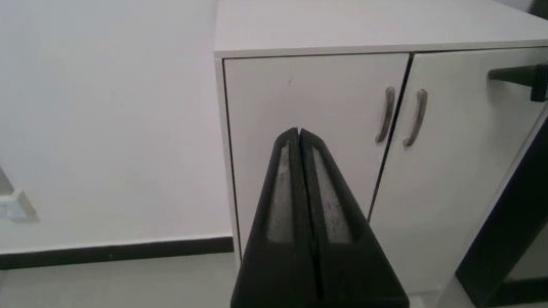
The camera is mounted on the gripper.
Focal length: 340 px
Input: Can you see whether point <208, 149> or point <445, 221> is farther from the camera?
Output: Point <208, 149>.
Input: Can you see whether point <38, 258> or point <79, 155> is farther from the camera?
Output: Point <38, 258>.
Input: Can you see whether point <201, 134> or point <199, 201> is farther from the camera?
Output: Point <199, 201>.
